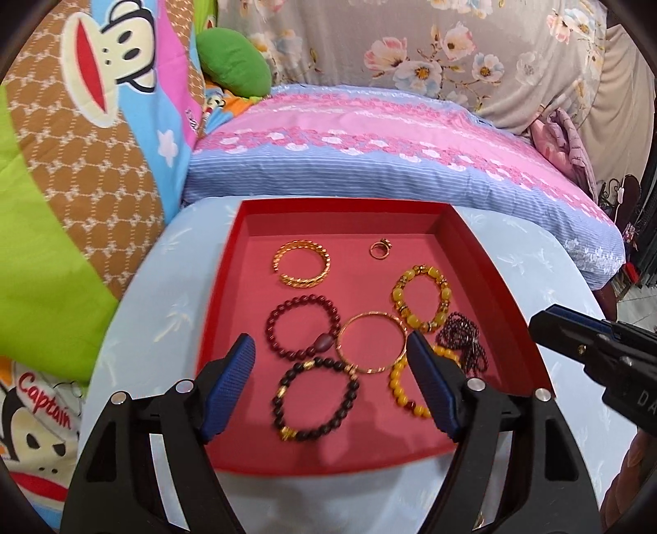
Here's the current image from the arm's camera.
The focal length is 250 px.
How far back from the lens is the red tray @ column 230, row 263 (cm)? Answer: 21.1 cm.
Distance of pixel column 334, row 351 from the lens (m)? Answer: 0.193 m.
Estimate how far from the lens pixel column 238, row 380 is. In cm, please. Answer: 9.0 cm.
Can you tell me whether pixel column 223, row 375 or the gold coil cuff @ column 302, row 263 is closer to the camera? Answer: Pixel column 223, row 375.
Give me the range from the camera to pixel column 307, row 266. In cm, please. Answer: 25.5 cm.
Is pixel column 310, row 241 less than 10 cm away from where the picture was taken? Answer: No.
